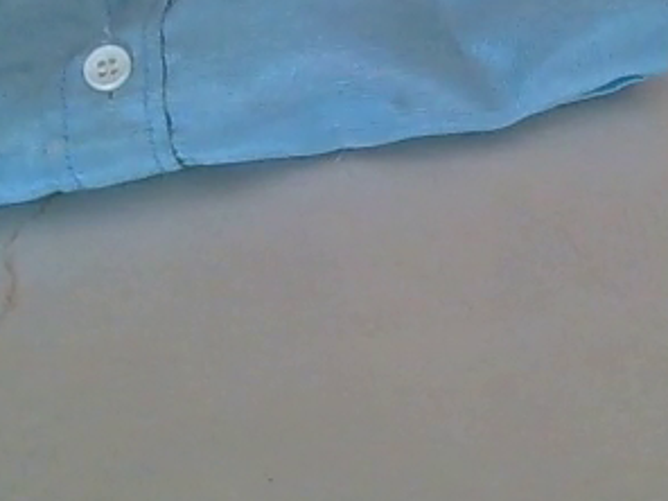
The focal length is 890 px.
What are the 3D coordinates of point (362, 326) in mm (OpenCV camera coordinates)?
(6, 16, 190)

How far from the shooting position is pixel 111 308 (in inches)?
7.95

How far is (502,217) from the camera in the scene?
20.2 centimetres

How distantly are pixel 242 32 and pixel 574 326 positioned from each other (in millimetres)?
108

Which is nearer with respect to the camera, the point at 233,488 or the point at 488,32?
the point at 233,488

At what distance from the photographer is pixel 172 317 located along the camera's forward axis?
19.8 centimetres

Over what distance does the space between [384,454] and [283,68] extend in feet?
0.317

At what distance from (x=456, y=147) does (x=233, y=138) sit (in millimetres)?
55

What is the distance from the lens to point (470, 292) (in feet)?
0.629

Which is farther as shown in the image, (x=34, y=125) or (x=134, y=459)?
(x=34, y=125)

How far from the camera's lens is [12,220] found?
222 millimetres

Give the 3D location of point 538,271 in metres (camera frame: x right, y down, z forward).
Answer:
(0.045, 0.005, 0.192)

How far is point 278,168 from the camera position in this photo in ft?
0.728

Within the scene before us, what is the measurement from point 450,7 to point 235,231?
0.258 ft

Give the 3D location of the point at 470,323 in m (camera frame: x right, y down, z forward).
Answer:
(0.029, 0.015, 0.187)

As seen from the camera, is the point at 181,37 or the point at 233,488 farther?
the point at 181,37

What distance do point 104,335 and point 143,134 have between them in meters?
0.051

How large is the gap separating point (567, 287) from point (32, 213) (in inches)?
5.10

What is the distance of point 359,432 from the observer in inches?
6.91

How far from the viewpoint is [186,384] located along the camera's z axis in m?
0.187

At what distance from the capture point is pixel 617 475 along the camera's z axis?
163 millimetres
